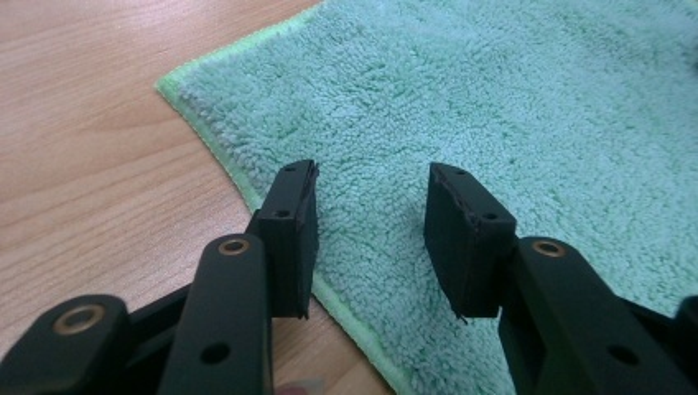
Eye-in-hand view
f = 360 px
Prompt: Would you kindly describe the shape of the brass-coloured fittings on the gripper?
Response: They are round, like small rings.

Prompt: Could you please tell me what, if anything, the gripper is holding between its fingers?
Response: The gripper isn't holding anything between its fingers, which are open.

Prompt: Could you work out the distance between the green towel near (x=509, y=99) and the spot at (x=331, y=92)? Round it.
Response: 3 inches

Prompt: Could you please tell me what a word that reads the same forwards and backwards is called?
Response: A palindrome

Prompt: Work out how far the green towel near (x=509, y=99) is from the camera's viewpoint. Round it.
Response: 5 inches

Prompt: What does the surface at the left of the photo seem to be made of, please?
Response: It seems to be made of wood, or something with a wood-grain finish.

